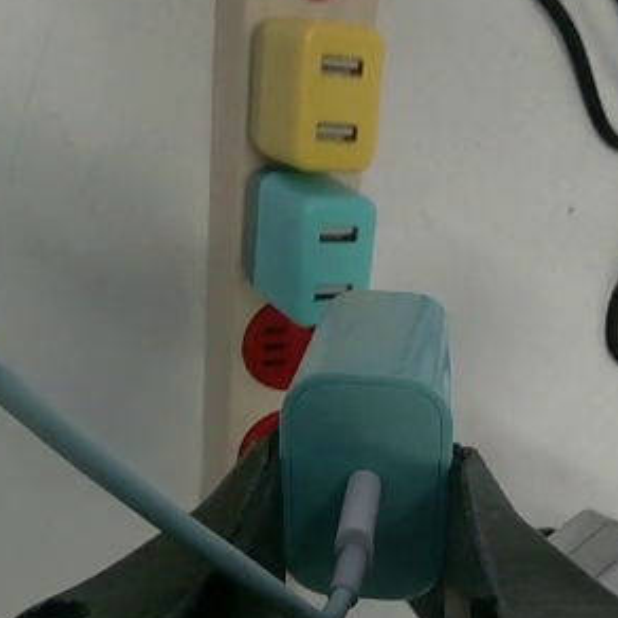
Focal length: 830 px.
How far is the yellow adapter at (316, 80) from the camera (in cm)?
22.9
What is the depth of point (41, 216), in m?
0.275
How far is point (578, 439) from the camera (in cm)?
44.1
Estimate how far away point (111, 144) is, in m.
0.277
